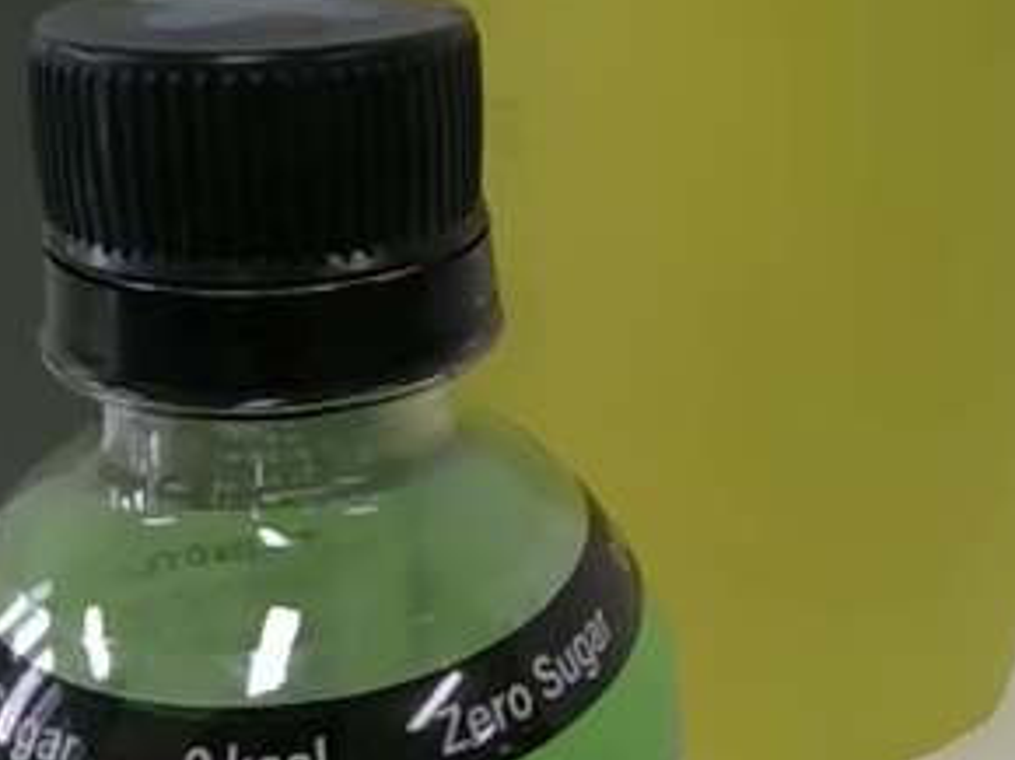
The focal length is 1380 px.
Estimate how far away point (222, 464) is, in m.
0.09
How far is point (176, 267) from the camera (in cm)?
8.3
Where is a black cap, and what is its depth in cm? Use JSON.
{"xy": [208, 194], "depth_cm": 8.1}
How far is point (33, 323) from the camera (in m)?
0.32
